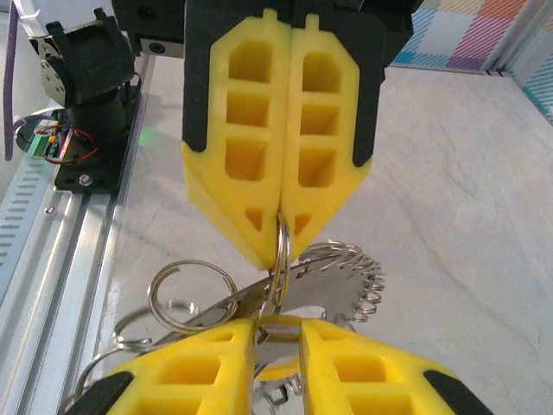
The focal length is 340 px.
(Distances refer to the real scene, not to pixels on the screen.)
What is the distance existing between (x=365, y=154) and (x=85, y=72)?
0.342 meters

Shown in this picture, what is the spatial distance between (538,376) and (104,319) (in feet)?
1.400

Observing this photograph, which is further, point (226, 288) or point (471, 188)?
point (471, 188)

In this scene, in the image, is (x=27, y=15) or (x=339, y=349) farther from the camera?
(x=27, y=15)

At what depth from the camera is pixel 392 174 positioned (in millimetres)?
479

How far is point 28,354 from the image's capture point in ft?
0.941

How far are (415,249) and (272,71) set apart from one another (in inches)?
14.82

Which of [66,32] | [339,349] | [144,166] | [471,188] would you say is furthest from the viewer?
[471,188]

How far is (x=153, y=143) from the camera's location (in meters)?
0.452

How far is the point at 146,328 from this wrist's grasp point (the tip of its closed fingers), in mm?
261

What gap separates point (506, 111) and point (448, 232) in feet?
1.139

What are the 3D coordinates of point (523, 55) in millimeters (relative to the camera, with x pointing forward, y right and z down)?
(720, 536, -327)

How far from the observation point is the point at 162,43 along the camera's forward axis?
121mm

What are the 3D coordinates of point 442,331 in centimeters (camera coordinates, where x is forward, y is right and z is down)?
(35.1, 17.7, 12.8)

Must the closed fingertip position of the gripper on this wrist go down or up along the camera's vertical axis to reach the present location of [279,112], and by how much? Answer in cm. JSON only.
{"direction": "up", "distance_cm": 5.9}

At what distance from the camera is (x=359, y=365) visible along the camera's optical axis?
0.071 m

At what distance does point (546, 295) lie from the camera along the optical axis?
39.4 cm

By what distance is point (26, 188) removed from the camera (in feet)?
1.256

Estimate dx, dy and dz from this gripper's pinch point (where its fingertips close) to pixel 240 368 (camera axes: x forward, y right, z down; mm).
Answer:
(-26, -8, -3)

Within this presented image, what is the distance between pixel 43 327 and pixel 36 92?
13.96 inches

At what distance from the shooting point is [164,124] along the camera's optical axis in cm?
47.5

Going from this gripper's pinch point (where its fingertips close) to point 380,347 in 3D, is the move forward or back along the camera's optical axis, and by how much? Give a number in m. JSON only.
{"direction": "back", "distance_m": 0.021}

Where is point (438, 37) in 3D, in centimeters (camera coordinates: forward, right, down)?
(71.1, 35.1, -36.2)

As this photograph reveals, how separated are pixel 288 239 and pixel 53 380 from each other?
29.9 centimetres

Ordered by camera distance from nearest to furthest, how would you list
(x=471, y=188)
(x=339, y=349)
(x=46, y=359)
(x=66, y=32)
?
(x=339, y=349) < (x=46, y=359) < (x=66, y=32) < (x=471, y=188)

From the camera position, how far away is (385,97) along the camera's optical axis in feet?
1.936

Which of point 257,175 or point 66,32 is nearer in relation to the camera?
point 257,175
